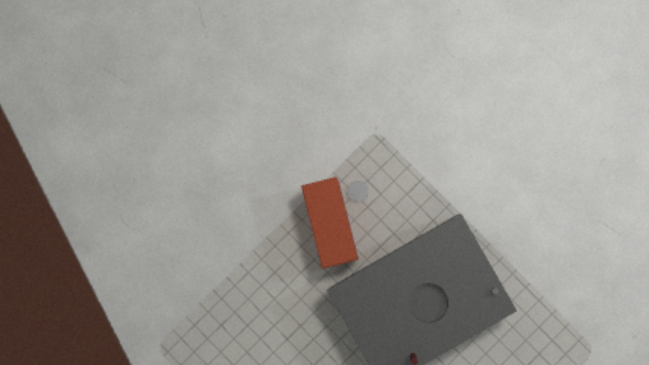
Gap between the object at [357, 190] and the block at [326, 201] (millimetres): 6
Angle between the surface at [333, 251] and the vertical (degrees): 90
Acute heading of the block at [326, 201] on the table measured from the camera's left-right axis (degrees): 76
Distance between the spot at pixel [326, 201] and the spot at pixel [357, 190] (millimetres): 53
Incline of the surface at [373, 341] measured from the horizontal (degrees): 0
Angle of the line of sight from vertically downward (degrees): 7
